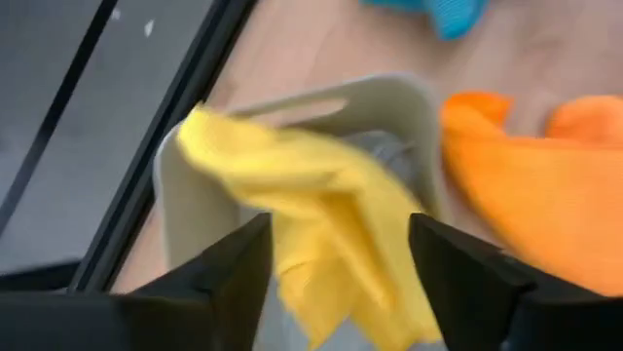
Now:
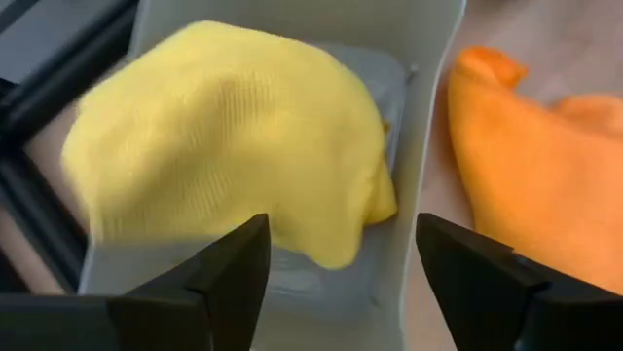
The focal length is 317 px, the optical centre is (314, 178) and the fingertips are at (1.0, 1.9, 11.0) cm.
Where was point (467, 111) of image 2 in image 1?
[471, 167]
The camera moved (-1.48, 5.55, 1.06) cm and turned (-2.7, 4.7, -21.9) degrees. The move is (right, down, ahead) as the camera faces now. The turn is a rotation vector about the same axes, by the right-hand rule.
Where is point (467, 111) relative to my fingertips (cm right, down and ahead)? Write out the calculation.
Match in image 1: (471, 167)
Lens distortion: small
Without the rotation = (471, 167) rotated by (2.7, -4.7, 21.9) degrees = (436, 205)
Parallax in y = 205 - 111 = 94 px
Pixels from centre = 205 - 178 = 27 px
Depth = (focal length · move down - pixels from centre · move ahead) / parallax = (317 · 5.55 - 27 · 1.06) / 94 = (1759.35 - 28.62) / 94 = 1730.73 / 94 = 18.4 cm
Right of the camera = (x - centre x) · depth / focal length = (467 - 314) · 18.4 / 317 = 8.9 cm
Down from the camera = (y - centre y) · depth / focal length = (111 - 178) · 18.4 / 317 = -3.9 cm
From the fingertips = (right, down, depth) - fingertips = (8.9, -3.9, 18.4) - (1.0, 1.9, 11.0) = (7.9, -5.8, 7.4) cm
Between the fingers? no
